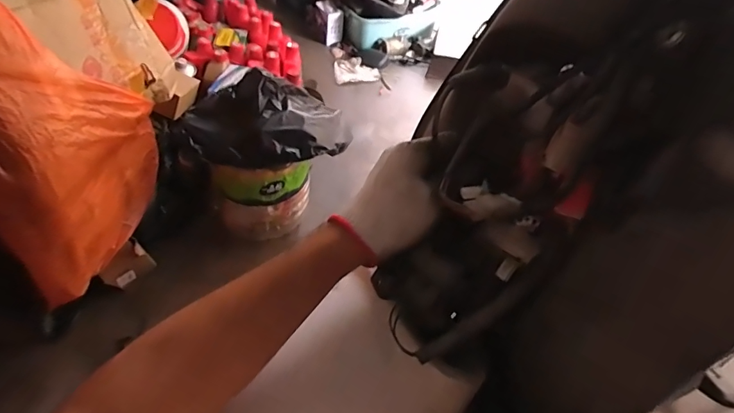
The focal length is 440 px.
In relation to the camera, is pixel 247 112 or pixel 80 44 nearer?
pixel 80 44

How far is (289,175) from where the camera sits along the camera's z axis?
1033 millimetres

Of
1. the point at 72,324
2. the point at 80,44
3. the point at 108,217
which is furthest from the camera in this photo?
the point at 72,324

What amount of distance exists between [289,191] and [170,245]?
385mm

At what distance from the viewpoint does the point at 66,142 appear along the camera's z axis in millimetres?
693

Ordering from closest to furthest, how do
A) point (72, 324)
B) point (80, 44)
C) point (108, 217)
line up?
point (80, 44)
point (108, 217)
point (72, 324)

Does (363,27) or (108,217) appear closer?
(108,217)

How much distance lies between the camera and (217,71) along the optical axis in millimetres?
1363

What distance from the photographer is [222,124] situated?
0.946 metres

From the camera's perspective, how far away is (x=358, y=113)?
182.5cm

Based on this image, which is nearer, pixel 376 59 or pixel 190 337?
pixel 190 337

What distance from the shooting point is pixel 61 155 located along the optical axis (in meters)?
0.689

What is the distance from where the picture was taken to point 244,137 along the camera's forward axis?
949mm

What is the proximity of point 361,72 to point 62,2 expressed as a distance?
4.082 ft

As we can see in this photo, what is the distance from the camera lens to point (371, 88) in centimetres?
181.4

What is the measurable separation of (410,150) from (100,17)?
0.710m

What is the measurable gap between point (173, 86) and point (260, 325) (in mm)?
820

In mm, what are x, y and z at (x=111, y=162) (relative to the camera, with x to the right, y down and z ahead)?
(-516, -90, 857)

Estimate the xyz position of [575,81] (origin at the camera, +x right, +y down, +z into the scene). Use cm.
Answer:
(15.6, -9.4, 33.9)

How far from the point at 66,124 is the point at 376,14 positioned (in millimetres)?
1470

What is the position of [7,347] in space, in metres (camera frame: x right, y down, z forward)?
(-0.744, 0.292, 0.875)

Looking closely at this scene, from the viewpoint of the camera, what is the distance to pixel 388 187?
0.365 metres

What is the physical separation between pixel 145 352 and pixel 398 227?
8.34 inches
